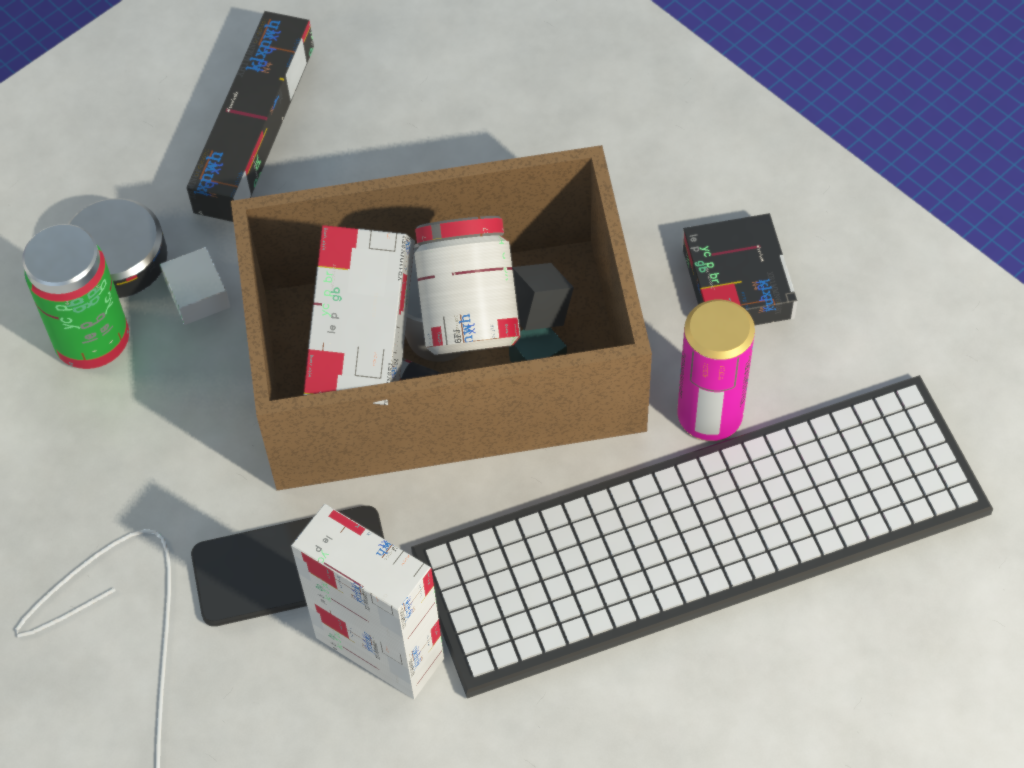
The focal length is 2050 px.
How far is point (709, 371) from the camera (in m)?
1.55
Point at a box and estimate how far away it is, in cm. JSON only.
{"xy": [369, 600], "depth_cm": 142.1}
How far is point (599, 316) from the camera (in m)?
1.71
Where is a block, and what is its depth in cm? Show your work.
Pixel: (541, 296)
Opposite edges: (541, 264), (548, 327)
Size in the image = √((548 − 541)² + (327 − 264)²) = 63 px
Physical size ≈ 5.1 cm
Distance from the camera = focal length × physical size / size in the image = 2050 × 5.1 / 63 = 166.0 cm
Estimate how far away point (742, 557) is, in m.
1.58
